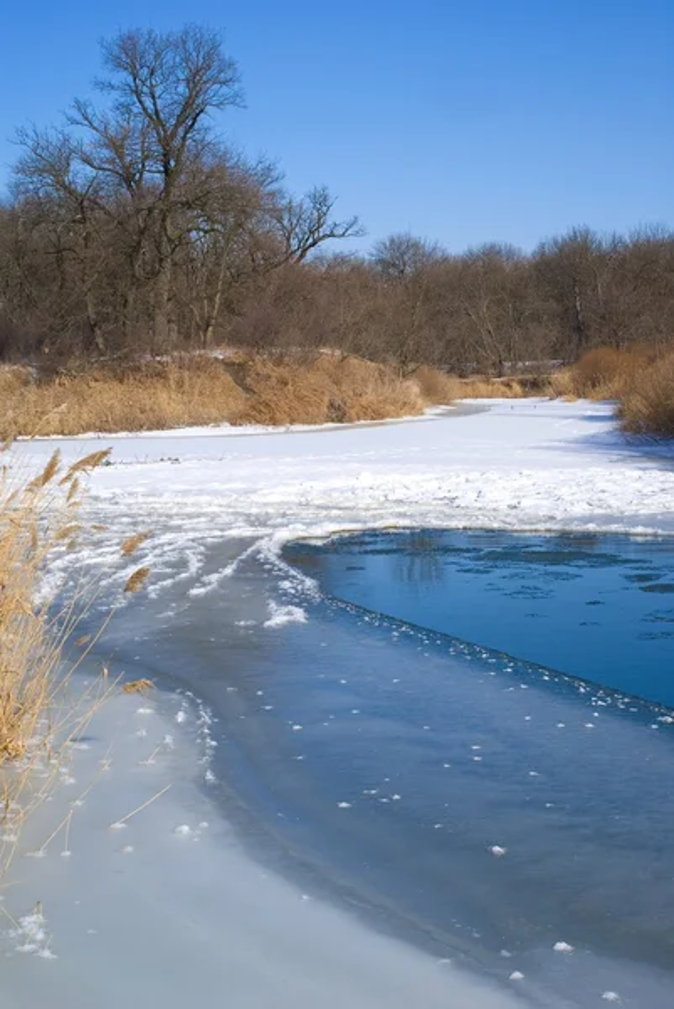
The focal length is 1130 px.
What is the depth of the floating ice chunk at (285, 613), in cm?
739.5
